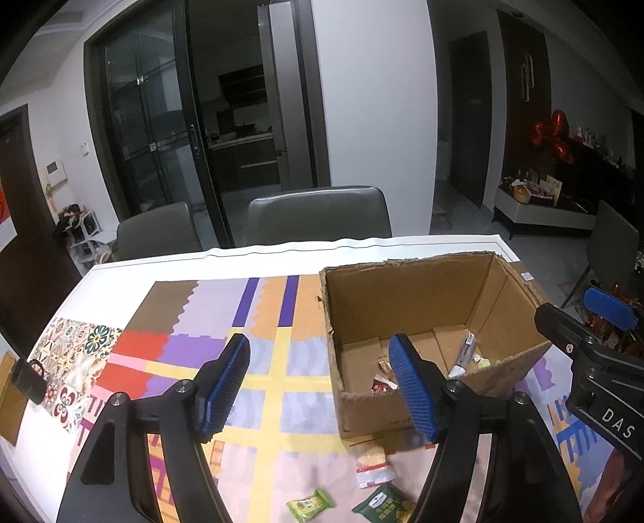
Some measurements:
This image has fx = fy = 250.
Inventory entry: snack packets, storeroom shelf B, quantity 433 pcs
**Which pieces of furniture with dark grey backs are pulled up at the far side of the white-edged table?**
Chairs

**How far back is the surface at (433, 84) relative to the surface at (351, 265), as seen by the camera? (Unit: m) Just the number.**
0.614

**From the camera, how far is the surface at (241, 227)? (Unit: m) Just the number.**
2.243

**Which is nearest the camera out of the patterned tablecloth at (266, 378) and the surface at (257, 136)?**
patterned tablecloth at (266, 378)

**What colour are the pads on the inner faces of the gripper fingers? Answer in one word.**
Blue

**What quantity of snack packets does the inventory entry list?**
433 pcs

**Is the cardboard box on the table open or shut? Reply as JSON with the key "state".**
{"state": "open"}

**Need depth of the surface at (415, 169) from the camera. (Unit: m) Just the number.**
1.200

